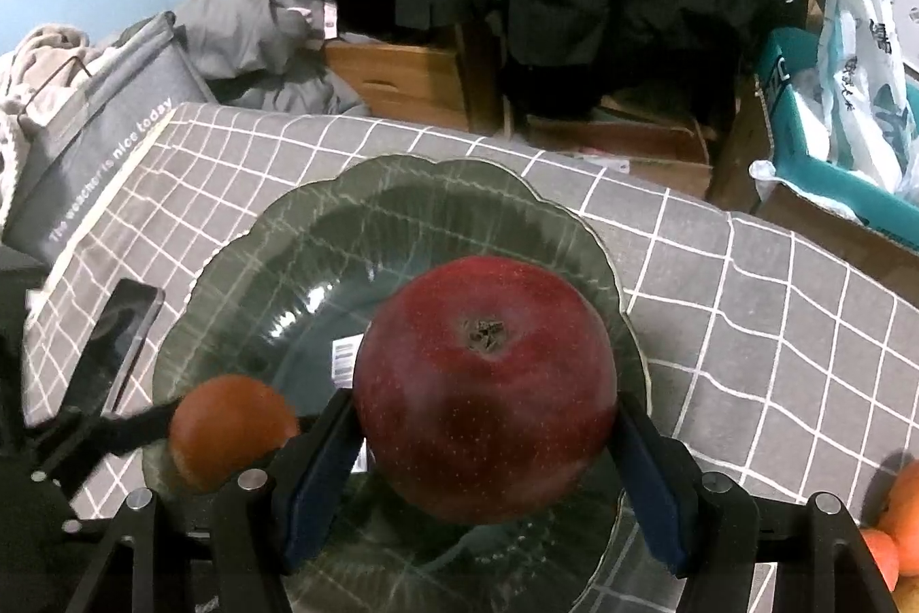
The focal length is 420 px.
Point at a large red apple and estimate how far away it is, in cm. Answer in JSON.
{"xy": [485, 371], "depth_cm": 8.4}
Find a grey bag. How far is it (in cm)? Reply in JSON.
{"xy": [156, 67], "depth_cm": 33.5}
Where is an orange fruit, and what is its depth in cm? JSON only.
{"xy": [231, 420], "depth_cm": 15.0}
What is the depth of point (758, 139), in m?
0.346
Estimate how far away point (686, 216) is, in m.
0.204
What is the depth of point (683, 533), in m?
0.060
